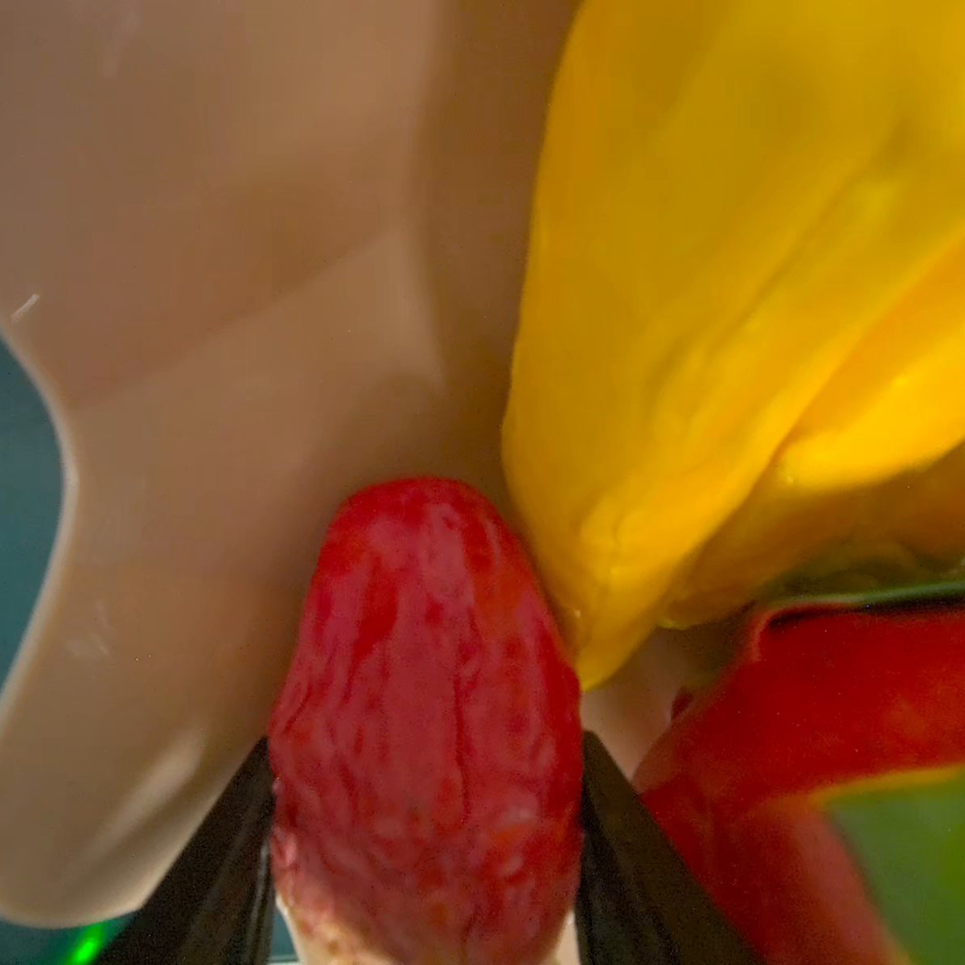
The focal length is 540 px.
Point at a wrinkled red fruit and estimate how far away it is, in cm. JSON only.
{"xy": [423, 725], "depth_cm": 7.0}
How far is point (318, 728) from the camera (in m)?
0.073
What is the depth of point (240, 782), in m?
0.076
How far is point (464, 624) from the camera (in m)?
0.075
